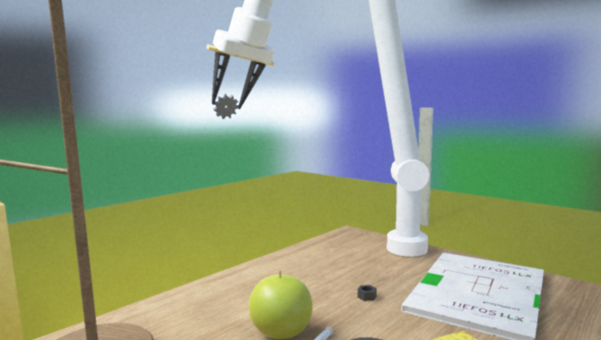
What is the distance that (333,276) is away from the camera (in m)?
0.700

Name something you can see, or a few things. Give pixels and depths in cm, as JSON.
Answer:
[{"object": "nut", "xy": [367, 292], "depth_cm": 61.1}, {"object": "gear", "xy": [224, 102], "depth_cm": 77.5}, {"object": "book", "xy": [480, 296], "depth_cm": 60.2}]

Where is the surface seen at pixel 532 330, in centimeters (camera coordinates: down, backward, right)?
(19.6, -51.2, 28.3)

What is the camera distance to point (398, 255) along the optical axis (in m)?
0.787

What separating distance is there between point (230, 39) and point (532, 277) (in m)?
0.621

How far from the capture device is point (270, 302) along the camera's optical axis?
0.488 m

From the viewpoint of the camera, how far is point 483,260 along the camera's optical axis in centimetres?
73.6

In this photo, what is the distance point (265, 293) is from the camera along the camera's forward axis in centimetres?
49.7

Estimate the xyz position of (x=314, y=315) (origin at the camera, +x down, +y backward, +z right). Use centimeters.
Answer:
(20.1, -57.3, 1.9)

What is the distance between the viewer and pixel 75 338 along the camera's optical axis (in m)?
0.494

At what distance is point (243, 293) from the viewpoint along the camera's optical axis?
0.640 m

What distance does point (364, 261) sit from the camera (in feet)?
2.514
